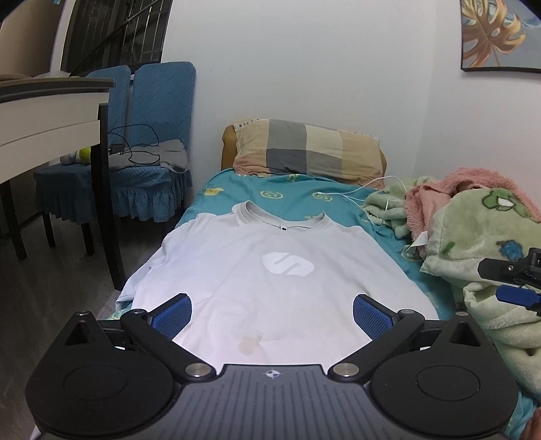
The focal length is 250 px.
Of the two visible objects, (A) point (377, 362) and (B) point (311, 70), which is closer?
(A) point (377, 362)

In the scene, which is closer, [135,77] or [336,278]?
[336,278]

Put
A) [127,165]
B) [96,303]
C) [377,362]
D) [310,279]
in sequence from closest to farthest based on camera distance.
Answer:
1. [377,362]
2. [310,279]
3. [96,303]
4. [127,165]

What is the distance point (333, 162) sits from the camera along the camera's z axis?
1043 millimetres

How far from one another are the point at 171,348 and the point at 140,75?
1.48m

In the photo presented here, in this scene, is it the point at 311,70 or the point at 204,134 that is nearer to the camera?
the point at 311,70

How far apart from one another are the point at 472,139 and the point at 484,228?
0.79m

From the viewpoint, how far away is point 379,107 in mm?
1179

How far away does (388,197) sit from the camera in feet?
2.59

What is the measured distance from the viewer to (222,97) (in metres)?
1.16

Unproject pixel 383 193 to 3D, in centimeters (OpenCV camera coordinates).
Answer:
(39.5, -15.4, 84.3)

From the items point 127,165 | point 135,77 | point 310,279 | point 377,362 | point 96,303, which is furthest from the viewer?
point 135,77

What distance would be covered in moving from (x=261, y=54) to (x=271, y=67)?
0.09 m

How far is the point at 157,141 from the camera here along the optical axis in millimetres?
1164

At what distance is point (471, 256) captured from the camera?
1.221 feet

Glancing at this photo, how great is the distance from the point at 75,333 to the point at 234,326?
0.25 meters

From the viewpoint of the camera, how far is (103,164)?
24.75 inches

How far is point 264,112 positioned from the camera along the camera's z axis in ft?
3.93

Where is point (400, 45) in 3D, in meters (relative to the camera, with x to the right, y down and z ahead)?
(0.725, -1.090, 0.993)

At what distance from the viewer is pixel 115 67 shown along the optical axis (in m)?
0.94

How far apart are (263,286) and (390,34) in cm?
150.7

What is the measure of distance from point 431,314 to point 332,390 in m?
0.39

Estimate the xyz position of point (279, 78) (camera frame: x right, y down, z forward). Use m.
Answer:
(0.026, -0.809, 1.121)
